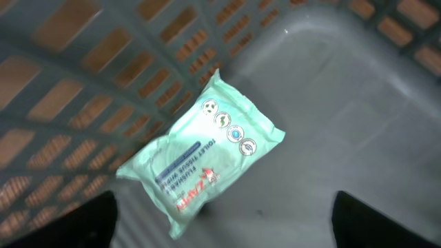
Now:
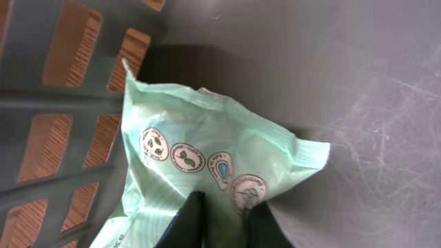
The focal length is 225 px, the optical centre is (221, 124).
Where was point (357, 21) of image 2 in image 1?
[309, 96]
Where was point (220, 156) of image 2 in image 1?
[237, 127]
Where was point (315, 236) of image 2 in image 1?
[262, 186]
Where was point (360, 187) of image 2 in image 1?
[289, 167]
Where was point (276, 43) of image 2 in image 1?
[275, 91]
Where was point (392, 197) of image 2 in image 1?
[301, 174]
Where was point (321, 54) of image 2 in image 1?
[291, 103]
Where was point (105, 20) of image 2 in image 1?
[217, 55]
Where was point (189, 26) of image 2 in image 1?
[239, 68]
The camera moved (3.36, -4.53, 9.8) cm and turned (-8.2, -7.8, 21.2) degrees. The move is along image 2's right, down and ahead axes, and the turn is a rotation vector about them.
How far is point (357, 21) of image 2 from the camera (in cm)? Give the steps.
In image 1: (309, 96)
Lens distortion: small
Corrected for the turn = (309, 96) rotated by (8.2, 7.8, -21.2) degrees = (326, 21)
Disparity in x = 326 − 357 = -31 px
Pixels from centre = 326 − 221 = 105 px
Depth = (focal length × move right − pixels from centre × move ahead) ÷ disparity = (225 × 3.36 − 105 × 9.8) ÷ (-31) = (756 − 1029) ÷ (-31) = -273 ÷ (-31) = 8.8 cm
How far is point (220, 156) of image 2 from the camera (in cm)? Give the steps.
In image 1: (237, 127)
Lens distortion: small
Corrected for the turn = (237, 127) rotated by (8.2, 7.8, -21.2) degrees = (262, 83)
Disparity in y = 83 − 156 = -73 px
Pixels from centre = 83 − 124 = -41 px
Depth = (focal length × move down − pixels from centre × move ahead) ÷ disparity = (225 × (-4.53) − (-41) × 9.8) ÷ (-73) = (-1019.25 − (-401.8)) ÷ (-73) = -617.45 ÷ (-73) = 8.5 cm
